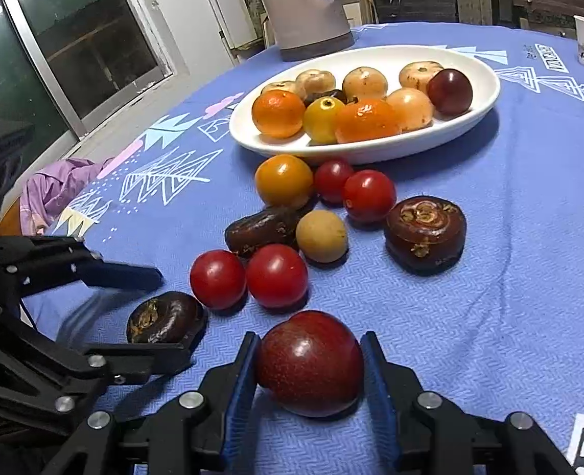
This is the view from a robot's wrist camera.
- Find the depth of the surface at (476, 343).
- It's about 10.9 centimeters away.
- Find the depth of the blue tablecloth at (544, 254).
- It's about 12.3 centimeters away.
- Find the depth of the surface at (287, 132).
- It's about 26.4 centimeters away.
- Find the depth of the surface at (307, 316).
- It's about 11.2 centimeters away.
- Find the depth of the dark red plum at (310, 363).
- It's about 9.4 centimeters away.
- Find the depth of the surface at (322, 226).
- It's about 15.8 centimeters away.
